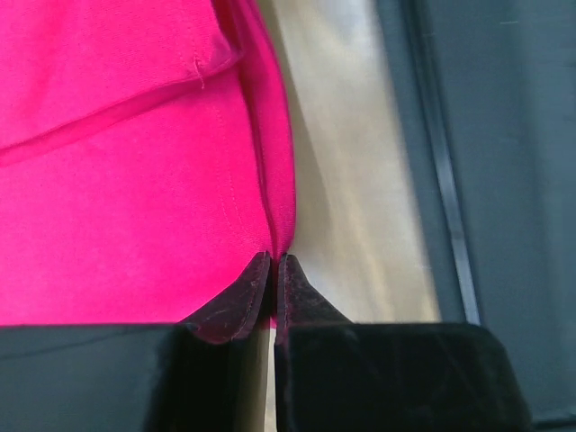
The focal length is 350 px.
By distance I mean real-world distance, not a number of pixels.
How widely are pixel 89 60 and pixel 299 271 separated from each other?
0.15m

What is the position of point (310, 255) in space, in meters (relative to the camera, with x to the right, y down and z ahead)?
(0.011, 0.019, 0.195)

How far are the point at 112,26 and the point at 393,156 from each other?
6.04 inches

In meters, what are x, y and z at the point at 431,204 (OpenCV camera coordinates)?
(0.074, -0.009, 0.183)

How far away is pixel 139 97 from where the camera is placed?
0.17m

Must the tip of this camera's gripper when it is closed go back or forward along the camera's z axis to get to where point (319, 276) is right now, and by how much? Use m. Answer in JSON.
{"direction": "forward", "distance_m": 0.048}

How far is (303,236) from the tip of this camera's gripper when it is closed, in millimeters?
47

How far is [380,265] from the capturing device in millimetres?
193

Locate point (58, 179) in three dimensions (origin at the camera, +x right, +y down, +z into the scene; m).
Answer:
(-0.126, -0.023, 0.190)

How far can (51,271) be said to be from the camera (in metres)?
0.20

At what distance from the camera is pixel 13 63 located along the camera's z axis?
0.590 ft

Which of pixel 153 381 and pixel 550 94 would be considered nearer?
pixel 153 381

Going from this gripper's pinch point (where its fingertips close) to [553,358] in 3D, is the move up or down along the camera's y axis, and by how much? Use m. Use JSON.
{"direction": "down", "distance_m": 0.060}

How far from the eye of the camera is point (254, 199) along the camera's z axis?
0.18m

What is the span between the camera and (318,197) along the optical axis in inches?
7.41

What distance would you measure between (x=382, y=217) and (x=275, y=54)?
9.9 centimetres

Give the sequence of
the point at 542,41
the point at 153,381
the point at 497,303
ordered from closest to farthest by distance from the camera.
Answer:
the point at 153,381 → the point at 542,41 → the point at 497,303

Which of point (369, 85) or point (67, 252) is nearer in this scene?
point (369, 85)

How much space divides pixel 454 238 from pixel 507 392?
0.17 m

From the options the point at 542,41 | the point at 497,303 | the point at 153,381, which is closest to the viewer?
the point at 153,381

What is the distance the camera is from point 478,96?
169 millimetres

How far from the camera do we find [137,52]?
0.17m

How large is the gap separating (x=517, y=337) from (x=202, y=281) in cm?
17.6

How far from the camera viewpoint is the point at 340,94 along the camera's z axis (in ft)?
0.58

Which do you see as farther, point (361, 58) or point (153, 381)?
point (361, 58)

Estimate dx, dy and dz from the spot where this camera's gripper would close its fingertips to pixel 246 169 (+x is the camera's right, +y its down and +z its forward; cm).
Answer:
(-1.7, -4.2, 3.0)

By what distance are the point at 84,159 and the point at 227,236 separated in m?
0.09
